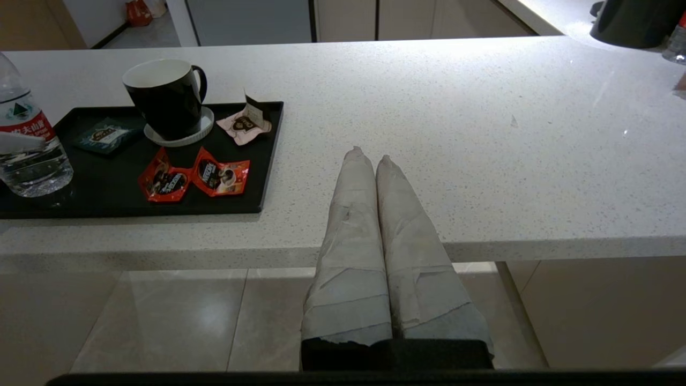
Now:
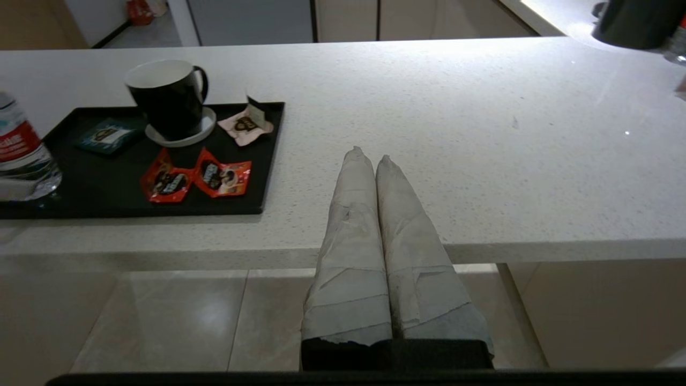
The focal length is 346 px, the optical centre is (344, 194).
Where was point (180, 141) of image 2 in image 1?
[178, 141]
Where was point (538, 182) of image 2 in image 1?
[537, 180]
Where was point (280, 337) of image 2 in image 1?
[279, 337]
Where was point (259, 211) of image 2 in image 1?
[258, 210]
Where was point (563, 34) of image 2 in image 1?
[561, 33]
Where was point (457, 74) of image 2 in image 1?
[456, 73]
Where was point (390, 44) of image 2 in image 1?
[389, 43]
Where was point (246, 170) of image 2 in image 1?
[245, 169]
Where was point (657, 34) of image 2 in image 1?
[655, 33]
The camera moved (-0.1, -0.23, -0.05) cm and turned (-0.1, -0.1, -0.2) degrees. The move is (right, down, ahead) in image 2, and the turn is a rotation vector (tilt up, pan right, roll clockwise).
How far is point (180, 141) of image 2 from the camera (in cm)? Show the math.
Match in image 1: (178, 141)
Lens distortion: small
Corrected for the turn = (178, 141) rotated by (0.1, 0.1, 0.2) degrees = (179, 140)
Disparity in x = 179 − 180 = -1 px, too small to triangulate
Depth ≈ 48.3 cm
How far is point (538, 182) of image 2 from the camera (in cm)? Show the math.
Match in image 1: (537, 180)
Lens distortion: small
Corrected for the turn = (537, 180) rotated by (0.1, 0.1, 0.2) degrees = (538, 180)
Disparity in y = 180 − 182 = -2 px, too small to triangulate
Depth ≈ 42.2 cm
